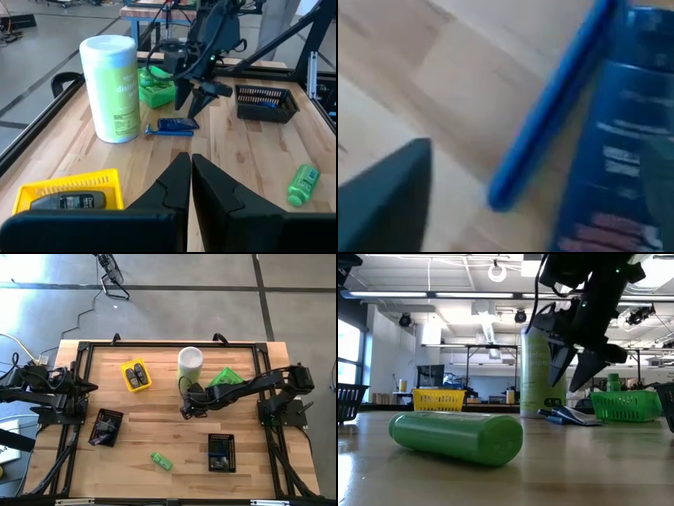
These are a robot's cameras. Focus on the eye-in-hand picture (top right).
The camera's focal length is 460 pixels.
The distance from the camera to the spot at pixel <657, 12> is 0.137 m.
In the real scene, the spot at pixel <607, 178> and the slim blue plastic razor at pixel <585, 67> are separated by 0.038 m, point to point.
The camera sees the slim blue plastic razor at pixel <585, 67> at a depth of 0.158 m.
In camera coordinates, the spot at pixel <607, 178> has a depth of 0.146 m.
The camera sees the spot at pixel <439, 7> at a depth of 0.170 m.
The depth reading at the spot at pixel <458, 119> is 0.171 m.
